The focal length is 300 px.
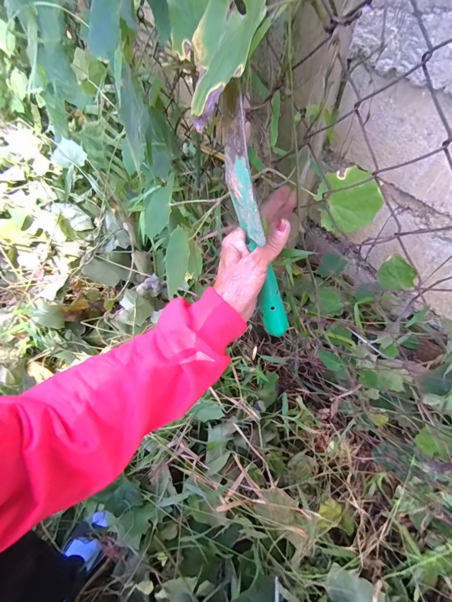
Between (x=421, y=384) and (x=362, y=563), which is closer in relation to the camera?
(x=362, y=563)

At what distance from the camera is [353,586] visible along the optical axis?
0.473 metres

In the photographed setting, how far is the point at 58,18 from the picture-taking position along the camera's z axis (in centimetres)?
53.2

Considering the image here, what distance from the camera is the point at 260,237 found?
0.835ft

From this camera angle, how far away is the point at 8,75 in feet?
3.338

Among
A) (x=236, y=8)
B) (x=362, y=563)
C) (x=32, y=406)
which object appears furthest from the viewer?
(x=362, y=563)

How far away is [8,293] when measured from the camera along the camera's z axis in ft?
2.557

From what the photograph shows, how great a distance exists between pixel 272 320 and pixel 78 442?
0.208 m

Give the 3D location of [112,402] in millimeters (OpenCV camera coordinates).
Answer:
(-97, 87, 260)

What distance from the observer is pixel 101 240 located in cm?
71.5

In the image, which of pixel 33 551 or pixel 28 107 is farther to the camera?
pixel 28 107

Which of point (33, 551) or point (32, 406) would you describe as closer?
point (32, 406)

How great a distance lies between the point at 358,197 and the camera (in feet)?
0.983

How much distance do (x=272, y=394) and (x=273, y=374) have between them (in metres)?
0.046

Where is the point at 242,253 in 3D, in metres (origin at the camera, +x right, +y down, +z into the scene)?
(0.015, -0.045, 0.283)

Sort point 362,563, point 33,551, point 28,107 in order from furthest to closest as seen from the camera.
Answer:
1. point 28,107
2. point 362,563
3. point 33,551

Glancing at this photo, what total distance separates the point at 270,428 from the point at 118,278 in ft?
1.665

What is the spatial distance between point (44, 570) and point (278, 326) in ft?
1.541

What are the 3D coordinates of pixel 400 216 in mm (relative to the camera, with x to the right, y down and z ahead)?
(415, -201, 723)

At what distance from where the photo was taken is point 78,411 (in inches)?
9.98

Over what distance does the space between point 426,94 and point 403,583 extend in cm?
87.7

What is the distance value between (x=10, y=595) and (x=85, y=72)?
73.4cm

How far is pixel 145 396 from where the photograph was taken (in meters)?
0.267
